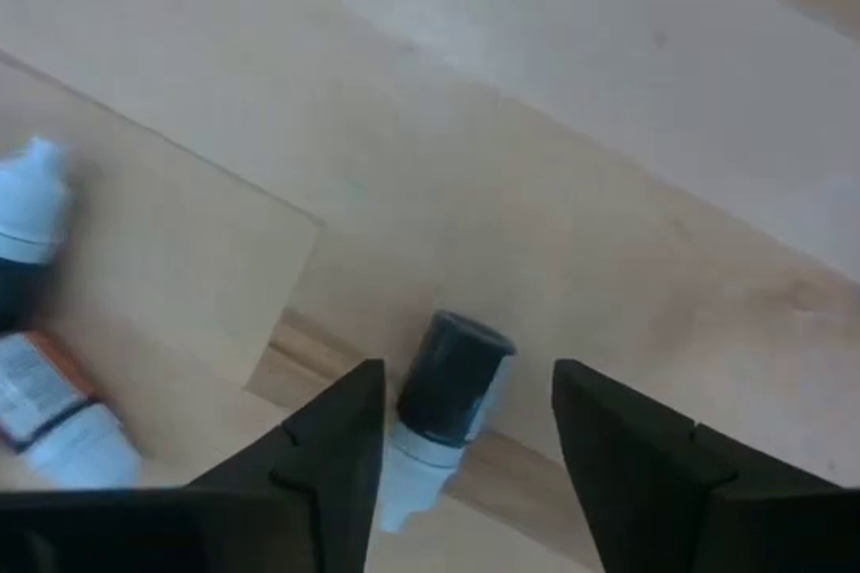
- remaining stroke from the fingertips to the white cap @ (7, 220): 0.9 centimetres
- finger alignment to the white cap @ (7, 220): left: 9.6 centimetres, up: 3.2 centimetres
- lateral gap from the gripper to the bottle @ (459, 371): left: 0.2 centimetres
